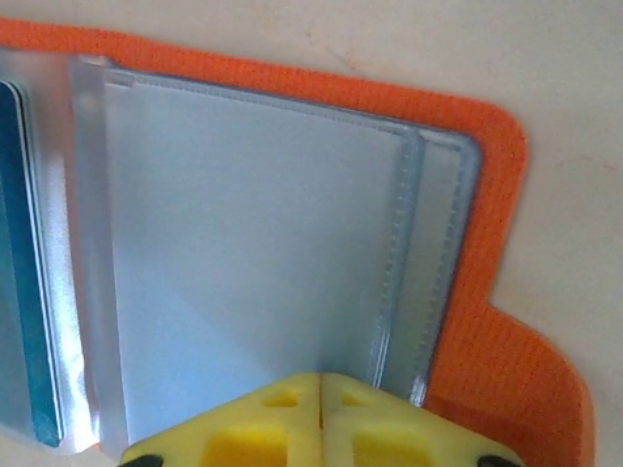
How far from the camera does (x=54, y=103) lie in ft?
0.305

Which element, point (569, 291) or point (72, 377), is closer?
point (569, 291)

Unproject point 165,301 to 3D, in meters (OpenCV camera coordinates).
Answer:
(-0.028, 0.013, 0.101)

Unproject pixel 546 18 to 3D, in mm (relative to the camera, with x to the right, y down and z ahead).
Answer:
(28, -26, 60)

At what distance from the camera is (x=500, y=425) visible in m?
0.087

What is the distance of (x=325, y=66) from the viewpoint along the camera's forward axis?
2.89 inches

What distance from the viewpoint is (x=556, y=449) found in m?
0.080

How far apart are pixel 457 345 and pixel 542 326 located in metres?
0.013

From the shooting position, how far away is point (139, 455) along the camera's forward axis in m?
0.065

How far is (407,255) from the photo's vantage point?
0.078m

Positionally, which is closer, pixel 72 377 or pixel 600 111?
pixel 600 111

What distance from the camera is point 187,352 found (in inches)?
4.08

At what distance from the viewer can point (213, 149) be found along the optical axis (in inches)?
3.34

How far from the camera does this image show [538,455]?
0.275ft

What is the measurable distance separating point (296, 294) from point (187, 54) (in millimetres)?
44

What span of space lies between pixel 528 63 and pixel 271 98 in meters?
0.036

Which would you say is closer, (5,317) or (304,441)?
(304,441)

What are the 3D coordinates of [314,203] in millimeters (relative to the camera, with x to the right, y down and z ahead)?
(1, -5, 81)

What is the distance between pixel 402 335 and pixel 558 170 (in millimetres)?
35

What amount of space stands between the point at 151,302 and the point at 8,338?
3.8 centimetres

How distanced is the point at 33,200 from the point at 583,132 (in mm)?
94
